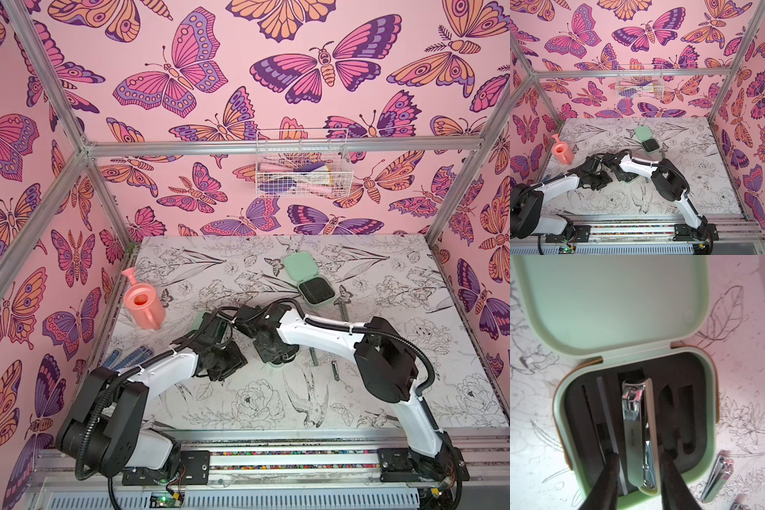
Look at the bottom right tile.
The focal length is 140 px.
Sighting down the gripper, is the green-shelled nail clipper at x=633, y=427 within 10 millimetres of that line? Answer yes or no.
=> No
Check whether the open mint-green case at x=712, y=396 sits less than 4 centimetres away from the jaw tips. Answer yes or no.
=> No
